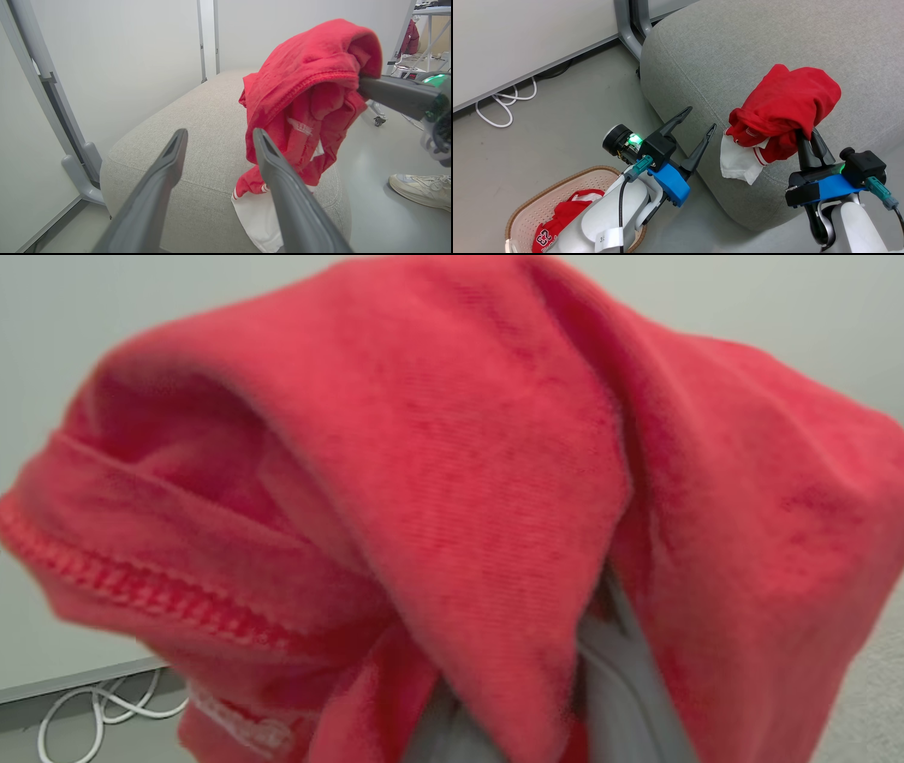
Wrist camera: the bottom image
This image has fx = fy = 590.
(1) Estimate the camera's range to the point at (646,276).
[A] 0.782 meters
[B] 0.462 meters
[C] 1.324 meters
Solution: [A]
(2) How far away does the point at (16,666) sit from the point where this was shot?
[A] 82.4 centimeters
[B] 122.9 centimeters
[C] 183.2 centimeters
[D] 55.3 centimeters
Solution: [A]
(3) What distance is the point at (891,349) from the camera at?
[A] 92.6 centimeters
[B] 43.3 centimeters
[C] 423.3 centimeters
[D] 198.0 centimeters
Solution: [A]
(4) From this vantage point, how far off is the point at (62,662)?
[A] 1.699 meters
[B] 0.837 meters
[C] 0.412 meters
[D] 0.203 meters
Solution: [B]
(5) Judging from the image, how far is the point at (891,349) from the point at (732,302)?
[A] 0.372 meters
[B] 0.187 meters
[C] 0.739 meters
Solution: [A]
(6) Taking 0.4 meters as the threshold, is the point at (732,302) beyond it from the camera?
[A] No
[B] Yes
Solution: [B]
